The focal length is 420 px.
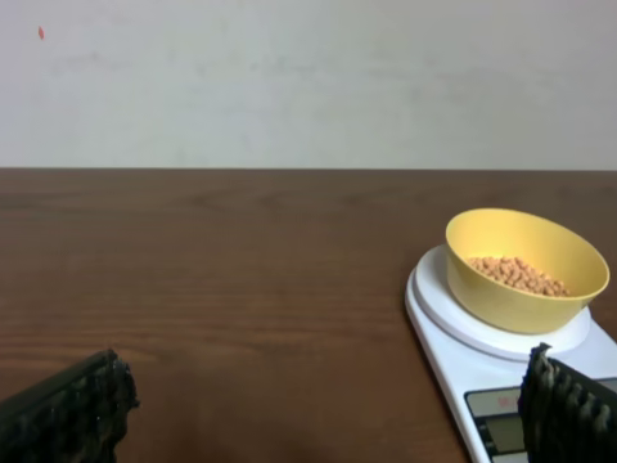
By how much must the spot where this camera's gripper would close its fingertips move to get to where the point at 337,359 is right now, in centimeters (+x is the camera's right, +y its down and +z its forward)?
(1.8, 6.1, 21.6)

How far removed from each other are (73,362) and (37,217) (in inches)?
8.96

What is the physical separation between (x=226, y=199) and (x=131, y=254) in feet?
0.464

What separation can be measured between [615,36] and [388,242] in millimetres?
484

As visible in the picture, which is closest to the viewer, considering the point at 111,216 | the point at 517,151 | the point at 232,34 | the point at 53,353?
the point at 53,353

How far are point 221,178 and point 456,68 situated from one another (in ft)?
1.187

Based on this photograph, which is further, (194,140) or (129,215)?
(194,140)

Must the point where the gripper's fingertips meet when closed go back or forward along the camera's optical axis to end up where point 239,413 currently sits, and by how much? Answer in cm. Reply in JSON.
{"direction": "forward", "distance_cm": 17.4}

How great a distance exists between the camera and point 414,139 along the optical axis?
622 millimetres

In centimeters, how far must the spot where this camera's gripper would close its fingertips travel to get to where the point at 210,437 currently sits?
19.3

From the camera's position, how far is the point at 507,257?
1.175ft

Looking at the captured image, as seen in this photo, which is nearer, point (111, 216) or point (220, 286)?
point (220, 286)

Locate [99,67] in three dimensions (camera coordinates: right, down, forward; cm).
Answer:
(-25.3, -19.9, 51.9)

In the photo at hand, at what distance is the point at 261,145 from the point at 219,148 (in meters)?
0.059

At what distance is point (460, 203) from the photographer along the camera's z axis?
552 mm

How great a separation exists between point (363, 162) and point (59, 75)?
0.408 meters

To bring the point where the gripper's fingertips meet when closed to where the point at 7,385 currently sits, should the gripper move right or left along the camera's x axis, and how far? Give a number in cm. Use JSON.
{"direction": "left", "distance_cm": 19.9}

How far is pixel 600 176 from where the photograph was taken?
0.674 meters

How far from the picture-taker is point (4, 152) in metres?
0.555

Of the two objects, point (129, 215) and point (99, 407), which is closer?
point (99, 407)

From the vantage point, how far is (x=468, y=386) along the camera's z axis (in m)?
0.269

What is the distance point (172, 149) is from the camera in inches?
22.92

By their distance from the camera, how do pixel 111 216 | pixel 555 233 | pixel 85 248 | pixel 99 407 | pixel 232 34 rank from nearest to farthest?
pixel 99 407, pixel 555 233, pixel 85 248, pixel 111 216, pixel 232 34

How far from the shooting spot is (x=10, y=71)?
509 millimetres

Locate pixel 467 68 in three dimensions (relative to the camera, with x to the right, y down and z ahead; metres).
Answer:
(0.225, -0.230, 0.578)

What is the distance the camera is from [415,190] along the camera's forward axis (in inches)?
22.67

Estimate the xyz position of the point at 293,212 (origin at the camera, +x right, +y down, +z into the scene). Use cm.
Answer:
(-1.7, -2.2, 49.9)
